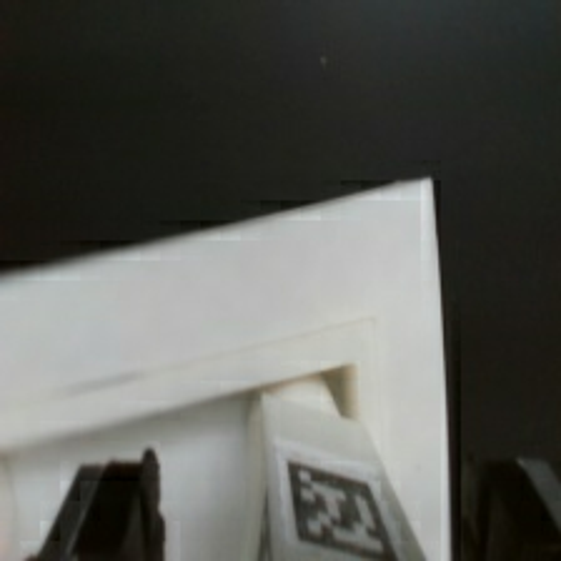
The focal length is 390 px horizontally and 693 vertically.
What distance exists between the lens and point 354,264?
0.387 ft

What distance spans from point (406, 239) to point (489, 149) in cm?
5.3

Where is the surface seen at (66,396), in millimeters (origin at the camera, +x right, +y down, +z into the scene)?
(-62, 19, 114)

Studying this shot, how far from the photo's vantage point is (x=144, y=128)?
139mm

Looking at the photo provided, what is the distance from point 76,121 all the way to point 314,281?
0.290ft

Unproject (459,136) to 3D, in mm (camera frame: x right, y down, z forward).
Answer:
(65, -29, 147)

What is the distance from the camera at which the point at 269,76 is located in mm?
141

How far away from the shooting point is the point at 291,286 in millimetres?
117

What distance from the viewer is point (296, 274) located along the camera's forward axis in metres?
0.117

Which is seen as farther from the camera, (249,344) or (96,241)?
(96,241)

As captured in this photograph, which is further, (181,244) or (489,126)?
(489,126)

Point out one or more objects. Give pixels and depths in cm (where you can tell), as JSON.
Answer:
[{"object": "large white tray", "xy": [226, 301], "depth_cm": 11.6}, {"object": "leg", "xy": [334, 492]}]

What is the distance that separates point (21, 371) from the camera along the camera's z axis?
0.369ft

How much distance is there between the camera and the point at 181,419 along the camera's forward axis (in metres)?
0.142

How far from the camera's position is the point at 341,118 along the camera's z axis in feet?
0.470

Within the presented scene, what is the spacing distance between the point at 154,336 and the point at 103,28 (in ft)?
0.216

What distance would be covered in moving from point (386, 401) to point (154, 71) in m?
0.100
